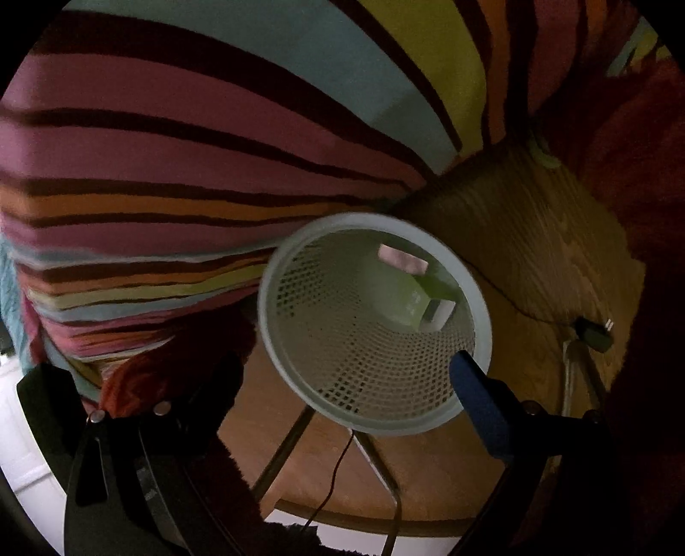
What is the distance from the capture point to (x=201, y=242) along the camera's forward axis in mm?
171

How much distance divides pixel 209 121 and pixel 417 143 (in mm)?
149

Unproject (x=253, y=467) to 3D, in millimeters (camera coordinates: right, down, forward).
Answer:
(-405, 802, 864)

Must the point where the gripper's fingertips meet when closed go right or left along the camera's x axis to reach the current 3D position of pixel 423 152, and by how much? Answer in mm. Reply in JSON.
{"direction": "right", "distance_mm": 63}

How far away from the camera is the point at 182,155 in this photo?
93 millimetres

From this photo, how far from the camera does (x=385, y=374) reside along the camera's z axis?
35.2 cm

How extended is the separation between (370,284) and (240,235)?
30.7 centimetres

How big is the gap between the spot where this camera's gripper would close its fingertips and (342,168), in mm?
124

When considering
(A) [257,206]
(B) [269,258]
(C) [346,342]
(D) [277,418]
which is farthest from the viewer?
(D) [277,418]

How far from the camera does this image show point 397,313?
0.460 metres

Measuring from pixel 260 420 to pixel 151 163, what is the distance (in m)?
0.824

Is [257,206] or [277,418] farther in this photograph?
[277,418]

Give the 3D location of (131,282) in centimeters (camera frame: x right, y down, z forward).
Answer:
(-17.4, 0.1, 15.8)

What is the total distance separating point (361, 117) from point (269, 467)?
0.562 metres

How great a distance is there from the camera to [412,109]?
13.0 centimetres

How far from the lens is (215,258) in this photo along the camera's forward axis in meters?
0.206

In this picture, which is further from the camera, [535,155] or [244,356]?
[244,356]

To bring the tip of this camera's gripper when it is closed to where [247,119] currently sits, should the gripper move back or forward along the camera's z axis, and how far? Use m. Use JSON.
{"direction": "back", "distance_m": 0.035}

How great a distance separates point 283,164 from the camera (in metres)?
0.138

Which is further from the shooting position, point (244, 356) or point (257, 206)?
point (244, 356)

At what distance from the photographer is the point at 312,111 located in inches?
4.24

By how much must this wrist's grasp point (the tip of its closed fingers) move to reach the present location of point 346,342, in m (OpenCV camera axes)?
(-0.003, 0.058, 0.269)

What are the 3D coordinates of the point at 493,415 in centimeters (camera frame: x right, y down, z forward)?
(4.9, 4.5, 7.0)

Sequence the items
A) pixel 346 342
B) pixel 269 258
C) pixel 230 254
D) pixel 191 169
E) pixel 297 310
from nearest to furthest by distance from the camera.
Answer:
pixel 191 169 → pixel 230 254 → pixel 269 258 → pixel 297 310 → pixel 346 342

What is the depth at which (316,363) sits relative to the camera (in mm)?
341

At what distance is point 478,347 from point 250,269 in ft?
0.835

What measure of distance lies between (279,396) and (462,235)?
1.916ft
